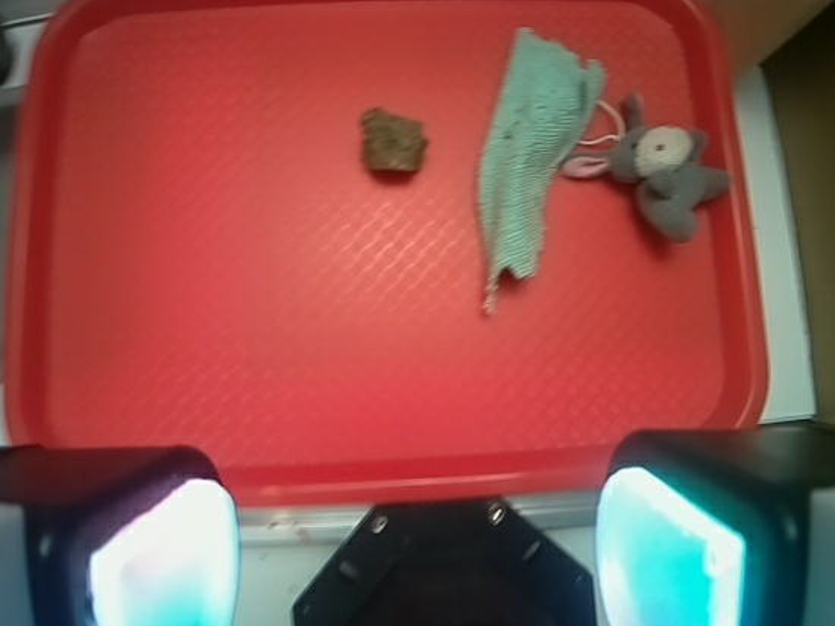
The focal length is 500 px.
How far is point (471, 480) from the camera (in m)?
0.246
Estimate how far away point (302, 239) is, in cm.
27.2
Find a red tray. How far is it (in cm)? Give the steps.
Position in the image: (237, 297)
Opposite edges: (12, 241), (749, 220)
Size in pixels = √((749 − 12)² + (241 − 220)²) = 737 px
True size ≈ 39.8 cm
Distance from the camera = focal length × true size ÷ size in pixels = 500 × 39.8 ÷ 737 = 27.0 cm
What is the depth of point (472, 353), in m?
0.267
